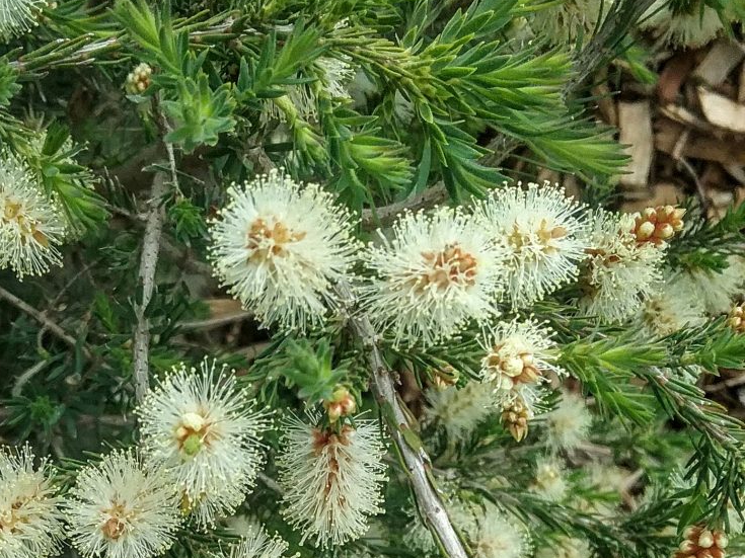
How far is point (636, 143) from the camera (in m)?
0.45
